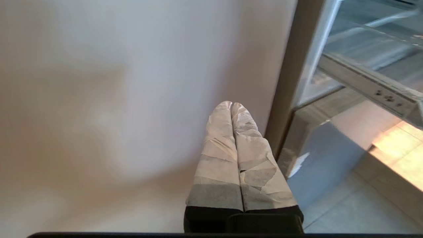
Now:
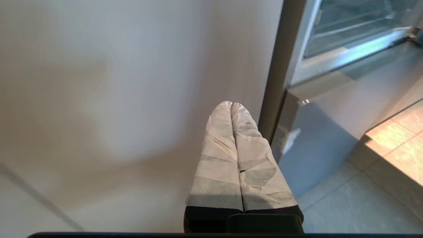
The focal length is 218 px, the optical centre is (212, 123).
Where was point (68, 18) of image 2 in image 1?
[27, 53]
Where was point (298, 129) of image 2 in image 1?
[307, 153]
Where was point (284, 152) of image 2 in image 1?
[290, 176]
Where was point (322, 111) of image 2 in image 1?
[332, 132]
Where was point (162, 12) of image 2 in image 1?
[151, 38]
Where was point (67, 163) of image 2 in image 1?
[42, 211]
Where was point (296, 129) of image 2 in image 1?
[304, 154]
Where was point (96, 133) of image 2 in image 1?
[76, 176]
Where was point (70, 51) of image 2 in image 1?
[34, 92]
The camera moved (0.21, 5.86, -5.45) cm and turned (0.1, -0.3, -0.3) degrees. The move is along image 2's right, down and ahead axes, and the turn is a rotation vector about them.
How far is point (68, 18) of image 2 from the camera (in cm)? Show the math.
Same point in image 1: (27, 53)
Lens distortion: small
With the camera's turn undone = (27, 53) rotated by (-0.1, 0.3, 0.3) degrees = (29, 53)
Parallax in x = 29 - 68 = -39 px
Pixels from centre = 29 - 212 = -183 px
Depth = (focal length * move right - pixels from centre * move ahead) / parallax = (218 * 0.21 - (-183) * (-5.45)) / (-39) = (45.78 - 997.35) / (-39) = -951.57 / (-39) = 24.4 cm
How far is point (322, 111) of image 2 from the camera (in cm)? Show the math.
Same point in image 1: (332, 132)
Lens distortion: small
With the camera's turn undone = (332, 132) rotated by (-0.1, 0.3, 0.3) degrees = (333, 133)
Parallax in y = 133 - 111 = 22 px
Pixels from centre = 133 - 123 = 10 px
Depth = (focal length * move down - pixels from centre * move ahead) / parallax = (218 * 5.86 - 10 * (-5.45)) / 22 = (1277.48 - (-54.5)) / 22 = 1331.98 / 22 = 60.5 cm
